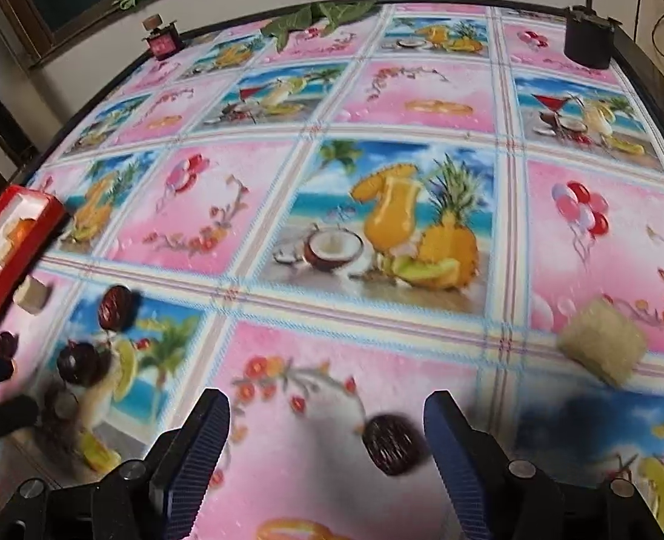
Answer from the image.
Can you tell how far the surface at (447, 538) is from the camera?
11.3 centimeters
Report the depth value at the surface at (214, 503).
13.9 centimeters
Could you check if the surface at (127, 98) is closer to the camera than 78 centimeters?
yes
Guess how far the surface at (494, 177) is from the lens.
21.7 centimeters
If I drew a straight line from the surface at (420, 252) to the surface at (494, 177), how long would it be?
7.8 centimeters
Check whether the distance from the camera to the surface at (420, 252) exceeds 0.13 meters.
yes
